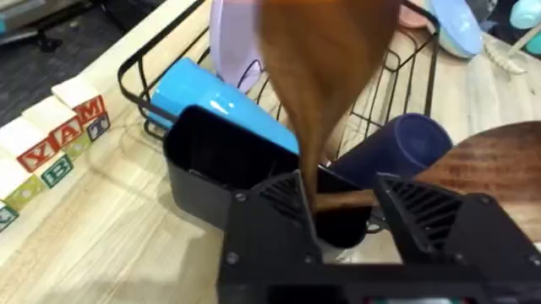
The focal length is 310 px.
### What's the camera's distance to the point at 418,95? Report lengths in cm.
Maybe 52.7 cm.

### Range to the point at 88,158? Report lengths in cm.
Around 31.9 cm.

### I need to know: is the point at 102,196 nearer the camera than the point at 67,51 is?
Yep.

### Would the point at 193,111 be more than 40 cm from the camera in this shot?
Nope.

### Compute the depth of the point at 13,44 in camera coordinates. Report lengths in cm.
It's 131.2 cm away.

